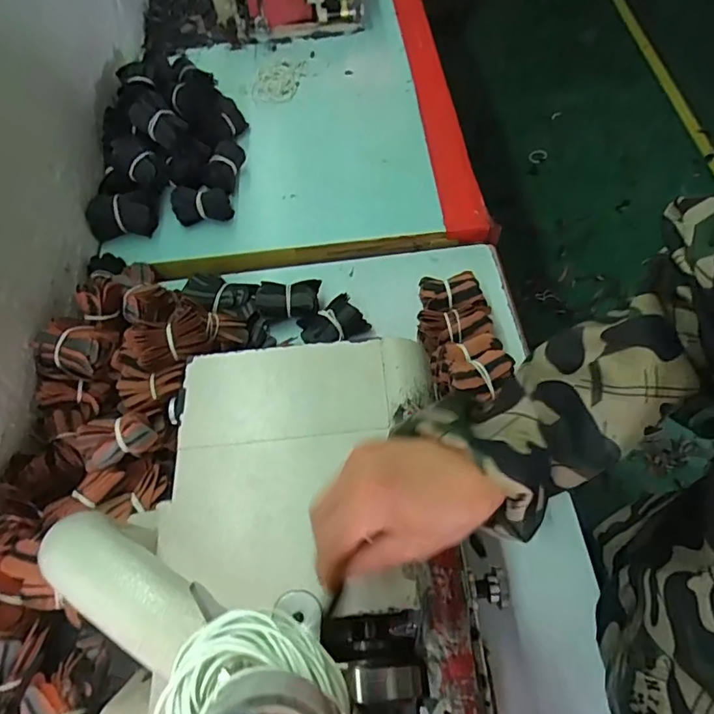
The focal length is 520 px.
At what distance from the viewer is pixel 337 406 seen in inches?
17.09

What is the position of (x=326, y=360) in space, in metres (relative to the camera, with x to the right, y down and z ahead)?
(-0.027, 0.003, 0.457)

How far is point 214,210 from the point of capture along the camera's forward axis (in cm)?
71.6

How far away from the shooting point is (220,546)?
380mm

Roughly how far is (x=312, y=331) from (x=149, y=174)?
0.335 m

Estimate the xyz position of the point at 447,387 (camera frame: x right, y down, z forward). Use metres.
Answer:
(0.094, 0.032, 0.535)

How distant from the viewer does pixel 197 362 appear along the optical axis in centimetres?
46.0

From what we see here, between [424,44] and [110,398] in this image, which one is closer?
[110,398]

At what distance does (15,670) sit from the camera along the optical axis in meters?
0.402

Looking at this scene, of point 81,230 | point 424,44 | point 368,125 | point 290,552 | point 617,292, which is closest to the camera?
point 290,552

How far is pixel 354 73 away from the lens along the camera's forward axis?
879 mm

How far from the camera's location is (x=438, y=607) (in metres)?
0.352

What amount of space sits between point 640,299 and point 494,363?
22.9 centimetres

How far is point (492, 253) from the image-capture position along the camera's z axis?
0.683 metres

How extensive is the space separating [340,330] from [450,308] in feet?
0.436

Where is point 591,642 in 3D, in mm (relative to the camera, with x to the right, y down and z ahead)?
(201, 245, 444)

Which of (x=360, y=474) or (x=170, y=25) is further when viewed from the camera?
(x=170, y=25)

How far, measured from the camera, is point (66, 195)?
25.79 inches

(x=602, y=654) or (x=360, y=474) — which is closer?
(x=360, y=474)

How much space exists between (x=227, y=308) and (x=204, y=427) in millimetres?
238

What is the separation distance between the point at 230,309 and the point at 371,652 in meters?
0.413

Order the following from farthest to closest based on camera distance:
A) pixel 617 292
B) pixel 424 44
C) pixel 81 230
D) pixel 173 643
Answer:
pixel 617 292
pixel 424 44
pixel 81 230
pixel 173 643

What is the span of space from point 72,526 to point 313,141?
25.89 inches
